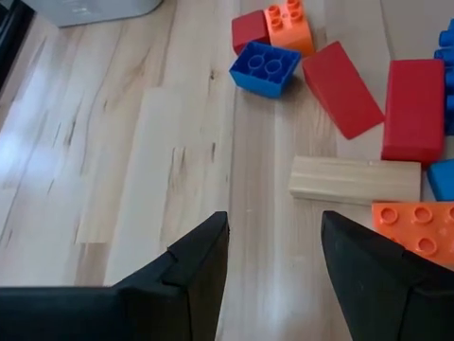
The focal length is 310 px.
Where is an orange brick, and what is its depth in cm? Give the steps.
Pixel: (290, 34)
Opposite edges: (269, 34), (308, 25)
Apparent span = √((308 - 269)² + (34 - 25)²) = 40 px
Actual span ≈ 3.1 cm
Depth = focal length · actual span / apparent span = 310 · 3.1 / 40 = 24.0 cm
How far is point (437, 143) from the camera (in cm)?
16.3
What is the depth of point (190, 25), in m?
0.32
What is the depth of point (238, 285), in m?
0.20
